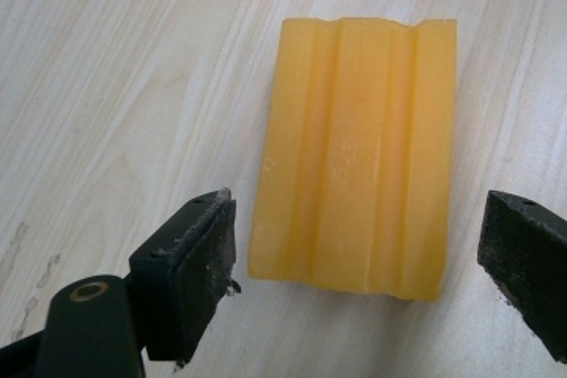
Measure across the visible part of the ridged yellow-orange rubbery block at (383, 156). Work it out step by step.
Physical span ~ 6.9 cm
Edge pixels: (264, 150), (451, 160)
Span in pixels = sqrt((451 - 264)**2 + (160 - 150)**2) = 187 px
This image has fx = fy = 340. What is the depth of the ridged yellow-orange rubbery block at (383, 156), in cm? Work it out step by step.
Distance from the camera = focal length * physical span / span in pixels = 340 * 6.9 / 187 = 12.5 cm
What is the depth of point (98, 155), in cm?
17.6
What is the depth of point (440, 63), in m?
0.129
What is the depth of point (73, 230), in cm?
17.1
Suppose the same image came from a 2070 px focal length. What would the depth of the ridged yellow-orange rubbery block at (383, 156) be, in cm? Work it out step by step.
Distance from the camera = focal length * physical span / span in pixels = 2070 * 6.9 / 187 = 76.4 cm
